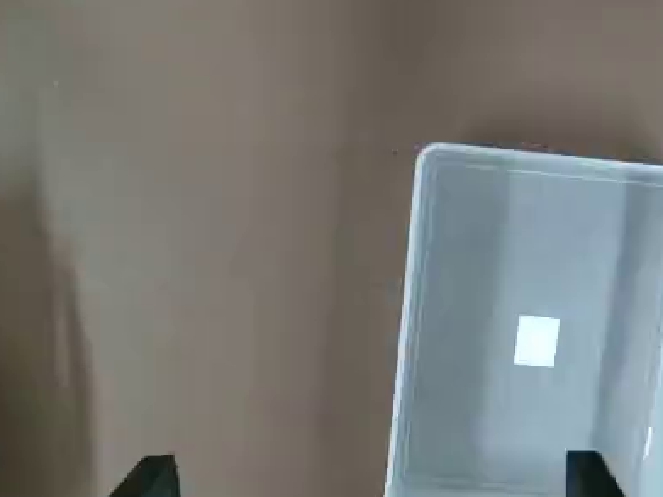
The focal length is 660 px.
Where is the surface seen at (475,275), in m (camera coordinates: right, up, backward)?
(0.126, -0.024, -0.562)

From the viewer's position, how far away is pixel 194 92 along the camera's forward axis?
0.571 meters

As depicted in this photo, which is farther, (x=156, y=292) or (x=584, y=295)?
(x=156, y=292)

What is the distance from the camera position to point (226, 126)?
0.572 metres

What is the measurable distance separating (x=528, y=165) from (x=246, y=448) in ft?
1.174

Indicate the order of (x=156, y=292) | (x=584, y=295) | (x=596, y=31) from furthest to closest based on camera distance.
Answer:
(x=156, y=292) → (x=584, y=295) → (x=596, y=31)

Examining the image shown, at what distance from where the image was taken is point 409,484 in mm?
599

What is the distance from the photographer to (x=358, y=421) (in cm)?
59.8

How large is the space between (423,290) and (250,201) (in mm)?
169

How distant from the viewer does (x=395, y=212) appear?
563 millimetres

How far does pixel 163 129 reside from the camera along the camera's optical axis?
0.580 metres

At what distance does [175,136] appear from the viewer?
1.901 feet

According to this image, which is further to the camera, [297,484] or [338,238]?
[297,484]

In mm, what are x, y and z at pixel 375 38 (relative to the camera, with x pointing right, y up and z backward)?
(37, 176, -542)

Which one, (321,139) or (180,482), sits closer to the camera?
(321,139)

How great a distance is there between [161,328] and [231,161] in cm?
16.2

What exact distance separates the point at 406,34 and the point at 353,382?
1.002 feet

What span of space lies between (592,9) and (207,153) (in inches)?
13.63

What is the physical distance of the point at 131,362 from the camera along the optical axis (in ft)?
2.030

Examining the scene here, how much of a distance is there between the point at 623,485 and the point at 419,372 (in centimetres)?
21.5

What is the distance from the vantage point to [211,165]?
579 mm

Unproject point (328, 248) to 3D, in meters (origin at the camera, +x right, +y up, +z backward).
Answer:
(-0.002, 0.000, -0.577)

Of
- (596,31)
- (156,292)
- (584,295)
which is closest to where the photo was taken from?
(596,31)
